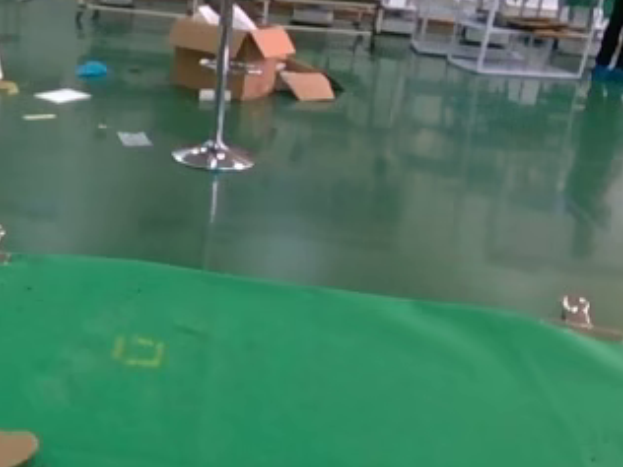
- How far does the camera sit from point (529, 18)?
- 534.6 centimeters
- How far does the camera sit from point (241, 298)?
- 74.6 centimeters
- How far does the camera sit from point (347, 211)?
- 294.3 centimeters
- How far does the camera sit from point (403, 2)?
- 561.5 centimeters
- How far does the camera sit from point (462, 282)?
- 253.9 centimeters
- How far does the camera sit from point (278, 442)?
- 56.3 centimeters
